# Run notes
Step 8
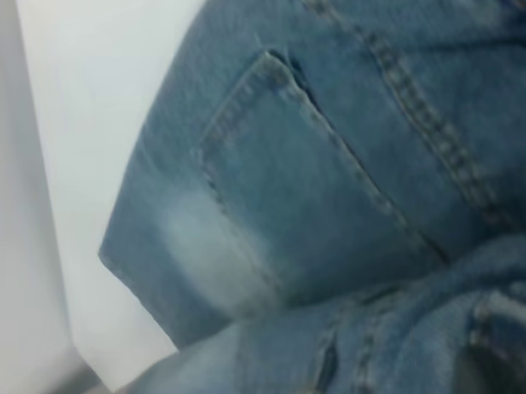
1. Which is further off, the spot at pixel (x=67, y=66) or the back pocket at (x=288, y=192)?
The spot at pixel (x=67, y=66).
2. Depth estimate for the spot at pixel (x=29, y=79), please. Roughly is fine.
465 millimeters.
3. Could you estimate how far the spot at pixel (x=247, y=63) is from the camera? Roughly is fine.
256 millimeters.
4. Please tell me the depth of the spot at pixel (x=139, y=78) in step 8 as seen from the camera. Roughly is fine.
343 millimeters.
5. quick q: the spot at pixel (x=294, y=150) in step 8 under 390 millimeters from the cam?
Yes.
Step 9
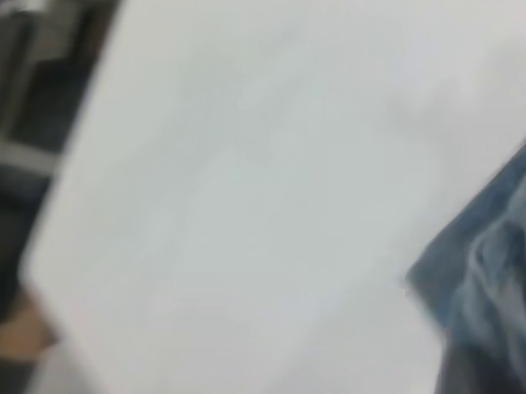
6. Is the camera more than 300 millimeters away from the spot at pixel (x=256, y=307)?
Yes.
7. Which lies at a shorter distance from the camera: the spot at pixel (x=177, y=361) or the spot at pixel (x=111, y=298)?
The spot at pixel (x=177, y=361).
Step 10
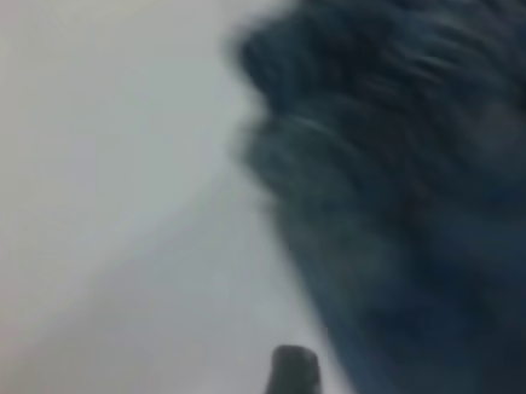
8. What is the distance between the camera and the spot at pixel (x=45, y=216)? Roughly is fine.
398 millimeters.
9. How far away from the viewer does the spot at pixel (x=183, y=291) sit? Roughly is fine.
327 millimeters.
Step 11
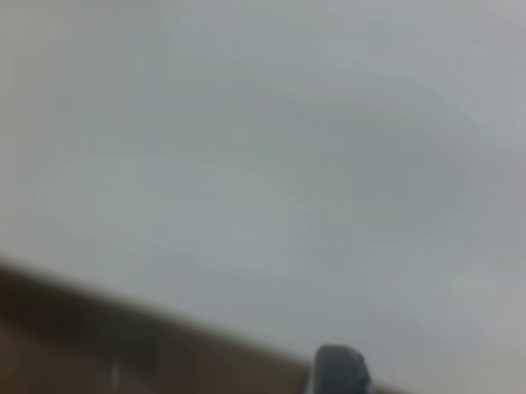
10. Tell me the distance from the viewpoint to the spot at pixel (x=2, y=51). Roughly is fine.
420 millimeters.
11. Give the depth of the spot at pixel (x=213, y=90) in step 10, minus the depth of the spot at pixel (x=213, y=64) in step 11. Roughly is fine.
-85 millimeters.
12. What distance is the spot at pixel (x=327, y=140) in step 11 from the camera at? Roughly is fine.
407 millimeters.
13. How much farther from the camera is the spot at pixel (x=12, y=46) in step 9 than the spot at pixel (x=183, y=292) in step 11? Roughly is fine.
1219 millimeters.
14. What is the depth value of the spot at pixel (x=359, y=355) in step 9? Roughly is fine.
426 millimeters.
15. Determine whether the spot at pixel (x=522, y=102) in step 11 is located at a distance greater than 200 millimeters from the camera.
Yes.
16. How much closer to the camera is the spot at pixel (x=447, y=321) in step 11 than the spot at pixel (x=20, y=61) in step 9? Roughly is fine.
1230 millimeters.
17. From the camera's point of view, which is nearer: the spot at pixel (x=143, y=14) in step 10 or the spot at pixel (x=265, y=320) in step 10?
The spot at pixel (x=265, y=320) in step 10.
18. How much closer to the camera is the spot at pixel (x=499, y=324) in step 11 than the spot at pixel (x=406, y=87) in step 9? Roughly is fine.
71 millimeters.
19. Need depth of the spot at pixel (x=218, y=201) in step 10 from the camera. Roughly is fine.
322 millimeters.
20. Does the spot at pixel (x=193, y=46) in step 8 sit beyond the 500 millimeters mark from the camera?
No.
